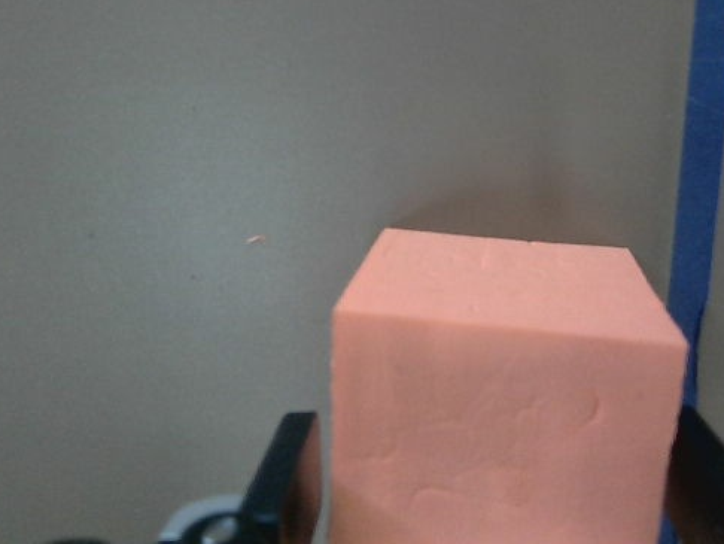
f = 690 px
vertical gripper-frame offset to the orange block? Up 3.2cm
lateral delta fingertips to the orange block Right 0.1cm
